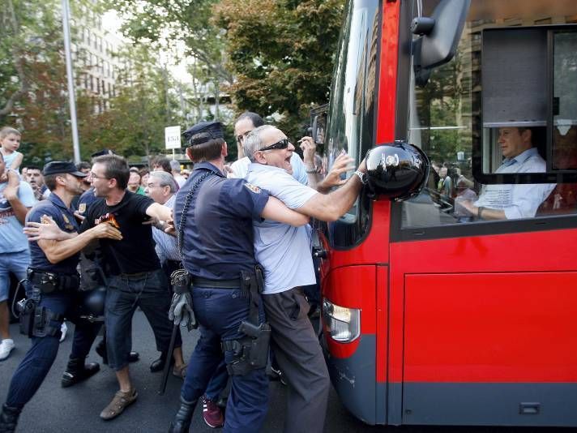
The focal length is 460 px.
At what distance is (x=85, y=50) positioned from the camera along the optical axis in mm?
19542

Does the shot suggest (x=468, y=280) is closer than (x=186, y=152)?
Yes

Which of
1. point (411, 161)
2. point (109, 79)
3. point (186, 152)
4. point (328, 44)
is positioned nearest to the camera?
point (411, 161)

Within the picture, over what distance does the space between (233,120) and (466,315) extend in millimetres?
14521

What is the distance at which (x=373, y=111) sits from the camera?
242 cm

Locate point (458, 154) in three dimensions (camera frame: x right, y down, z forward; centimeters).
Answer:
(94, -34, 254)

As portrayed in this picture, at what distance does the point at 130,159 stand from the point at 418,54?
35563mm

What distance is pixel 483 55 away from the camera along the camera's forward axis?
245 centimetres

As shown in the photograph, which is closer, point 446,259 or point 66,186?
point 446,259

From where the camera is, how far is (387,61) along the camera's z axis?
239 cm

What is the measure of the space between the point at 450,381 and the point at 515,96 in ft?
5.07

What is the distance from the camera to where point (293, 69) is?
10679 mm

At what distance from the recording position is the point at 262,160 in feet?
8.69

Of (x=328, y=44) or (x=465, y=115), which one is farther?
(x=328, y=44)

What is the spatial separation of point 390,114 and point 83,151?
69.7 ft

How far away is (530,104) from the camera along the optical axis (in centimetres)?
243

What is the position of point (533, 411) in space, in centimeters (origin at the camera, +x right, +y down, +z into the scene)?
(130, 103, 243)

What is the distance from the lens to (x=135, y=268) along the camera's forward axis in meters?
3.56

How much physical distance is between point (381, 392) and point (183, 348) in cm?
290

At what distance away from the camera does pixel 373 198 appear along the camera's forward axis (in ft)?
7.82

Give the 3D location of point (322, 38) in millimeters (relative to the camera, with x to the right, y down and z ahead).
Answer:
(774, -3987, 10401)

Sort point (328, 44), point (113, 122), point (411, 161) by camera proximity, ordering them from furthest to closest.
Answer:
1. point (113, 122)
2. point (328, 44)
3. point (411, 161)

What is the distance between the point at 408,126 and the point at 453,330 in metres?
1.09
